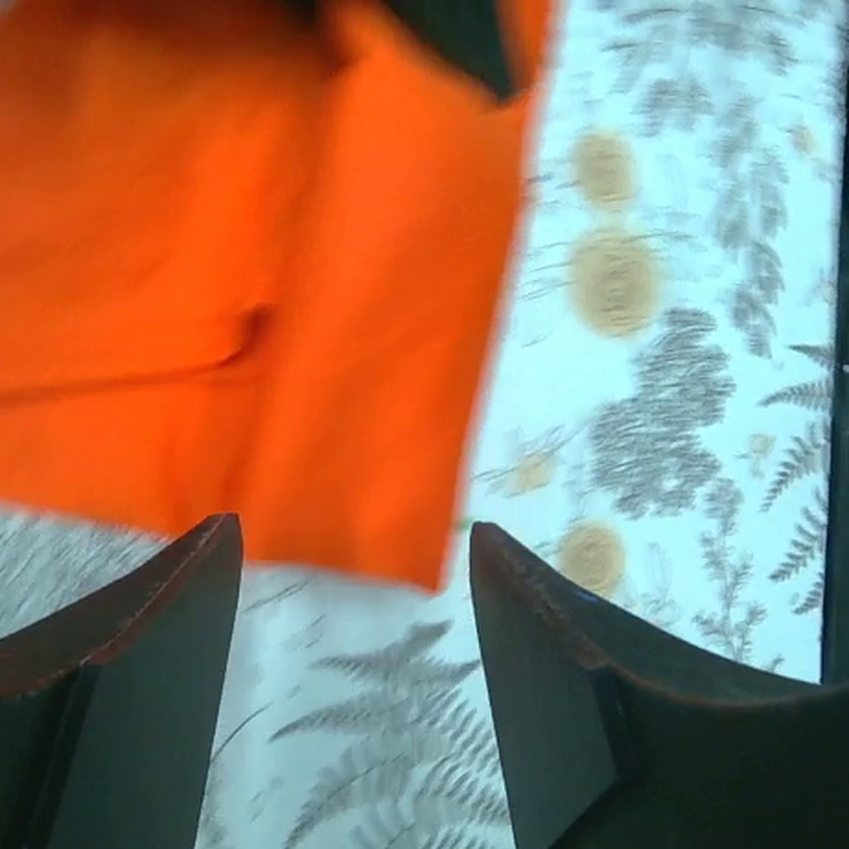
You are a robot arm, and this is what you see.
The lateral shift required before the jaws line up with the orange cloth located at <153, 277> is 6.1 centimetres left.
Projected onto the approach axis, the distance from the fingertips to the orange cloth located at <153, 277> comes to 9.7 centimetres.
